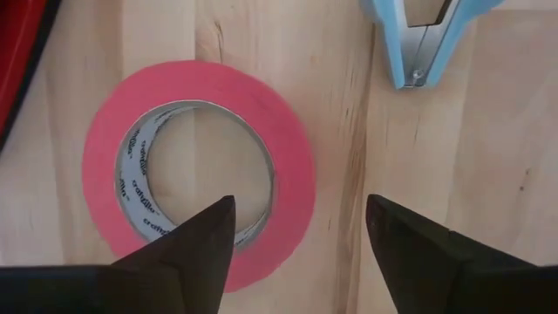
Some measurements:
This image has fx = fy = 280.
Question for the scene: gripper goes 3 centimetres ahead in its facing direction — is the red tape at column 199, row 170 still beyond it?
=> Yep
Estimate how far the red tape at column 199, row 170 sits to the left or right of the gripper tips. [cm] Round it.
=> Left 5 centimetres
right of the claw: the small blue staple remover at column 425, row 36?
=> Yep
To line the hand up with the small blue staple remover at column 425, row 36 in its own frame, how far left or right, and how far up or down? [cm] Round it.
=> Right 5 centimetres, up 6 centimetres
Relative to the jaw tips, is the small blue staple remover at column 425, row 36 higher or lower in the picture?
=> Higher
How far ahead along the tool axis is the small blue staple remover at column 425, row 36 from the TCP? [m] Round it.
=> 0.04 metres
